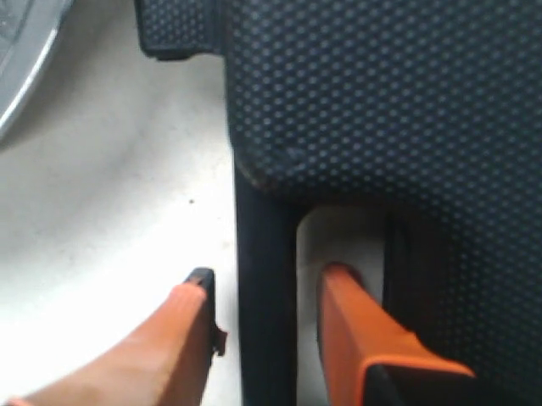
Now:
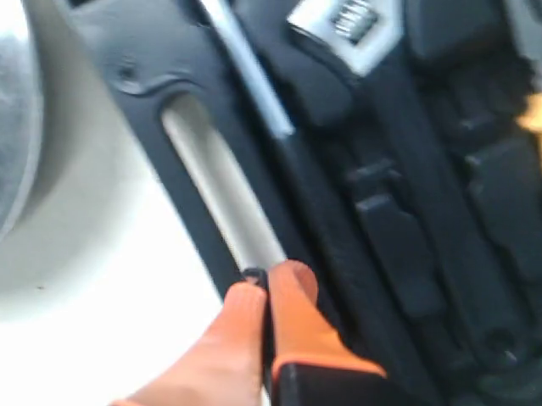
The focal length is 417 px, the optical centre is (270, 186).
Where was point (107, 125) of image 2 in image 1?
[158, 88]
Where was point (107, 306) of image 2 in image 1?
[55, 350]
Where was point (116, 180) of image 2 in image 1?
[140, 180]
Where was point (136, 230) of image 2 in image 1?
[144, 263]
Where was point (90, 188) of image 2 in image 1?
[90, 174]
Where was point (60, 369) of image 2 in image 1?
out of view
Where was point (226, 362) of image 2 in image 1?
on the gripper
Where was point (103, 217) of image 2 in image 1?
[96, 225]
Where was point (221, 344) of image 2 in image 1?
on the gripper
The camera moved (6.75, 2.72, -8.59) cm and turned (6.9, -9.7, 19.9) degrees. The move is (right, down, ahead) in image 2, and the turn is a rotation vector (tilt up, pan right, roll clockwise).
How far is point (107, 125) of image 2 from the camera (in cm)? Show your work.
Match in image 1: (158, 88)
Lens distortion: small
Corrected for the turn = (158, 88) rotated by (-6.9, 9.7, -19.9) degrees = (214, 171)
Disparity in x = 214 - 107 = 107 px
Pixels from centre = 214 - 270 = -56 px
Depth = (focal length * move right - pixels from centre * move ahead) / disparity = (417 * 6.75 - (-56) * (-8.59)) / 107 = (2814.75 - 481.04) / 107 = 2333.71 / 107 = 21.8 cm
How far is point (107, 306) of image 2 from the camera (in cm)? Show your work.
Match in image 1: (55, 350)
Lens distortion: small
Corrected for the turn = (55, 350) rotated by (-6.9, 9.7, -19.9) degrees = (202, 452)
Disparity in y = 452 - 306 = 146 px
Pixels from centre = 452 - 186 = 266 px
Depth = (focal length * move down - pixels from centre * move ahead) / disparity = (417 * 2.72 - 266 * (-8.59)) / 146 = (1134.24 - (-2284.94)) / 146 = 3419.18 / 146 = 23.4 cm
